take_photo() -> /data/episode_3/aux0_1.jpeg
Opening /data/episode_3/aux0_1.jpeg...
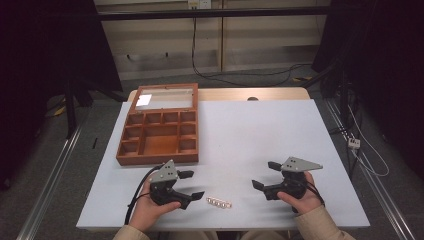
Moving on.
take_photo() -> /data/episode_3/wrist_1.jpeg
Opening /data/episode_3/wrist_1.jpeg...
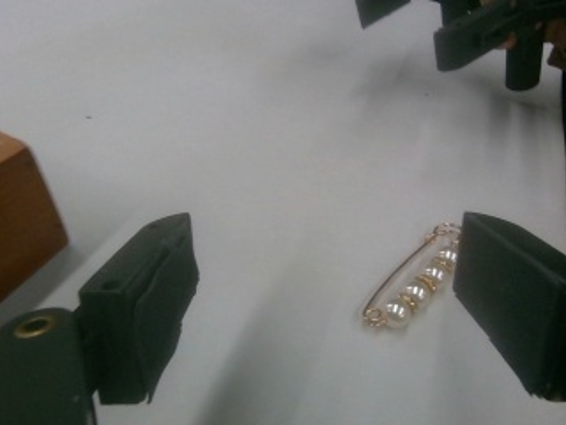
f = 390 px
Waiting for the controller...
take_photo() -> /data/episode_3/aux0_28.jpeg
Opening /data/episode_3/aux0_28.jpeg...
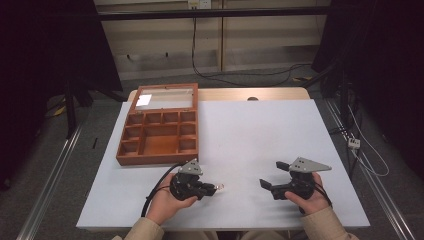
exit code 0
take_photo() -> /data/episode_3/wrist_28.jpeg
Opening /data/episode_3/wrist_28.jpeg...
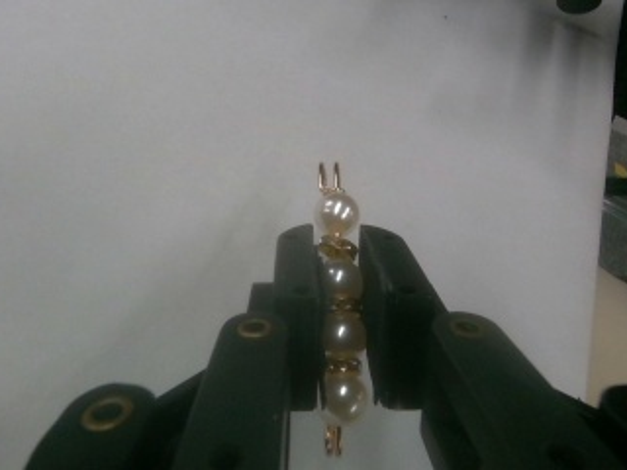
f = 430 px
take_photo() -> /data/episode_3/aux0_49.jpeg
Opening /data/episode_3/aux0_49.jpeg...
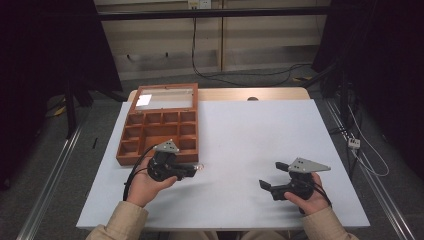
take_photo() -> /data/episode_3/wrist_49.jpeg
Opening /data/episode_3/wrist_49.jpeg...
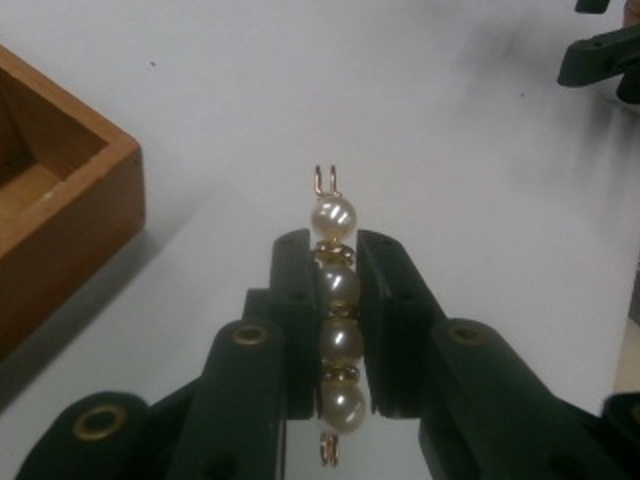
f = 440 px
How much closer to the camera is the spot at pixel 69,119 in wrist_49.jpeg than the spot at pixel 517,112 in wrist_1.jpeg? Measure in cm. 16.9 centimeters
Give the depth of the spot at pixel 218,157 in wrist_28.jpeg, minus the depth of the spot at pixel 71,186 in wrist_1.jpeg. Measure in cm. -3.5 centimeters
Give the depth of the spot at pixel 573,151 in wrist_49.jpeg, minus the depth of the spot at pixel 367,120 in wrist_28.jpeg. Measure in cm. 10.9 centimeters
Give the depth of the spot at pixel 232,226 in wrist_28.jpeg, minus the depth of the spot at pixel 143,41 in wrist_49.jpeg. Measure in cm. -8.0 centimeters
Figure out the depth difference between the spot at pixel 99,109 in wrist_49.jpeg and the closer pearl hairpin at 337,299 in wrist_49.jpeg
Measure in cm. about 9.9 centimeters
